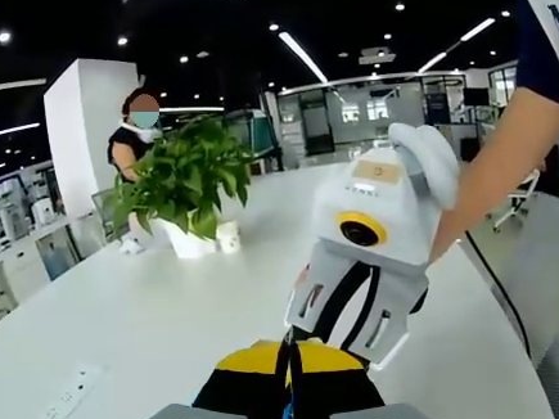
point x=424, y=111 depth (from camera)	4.952 m
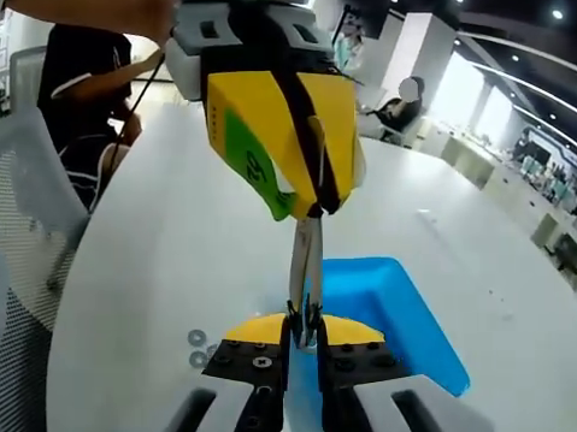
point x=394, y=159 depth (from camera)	0.761 m
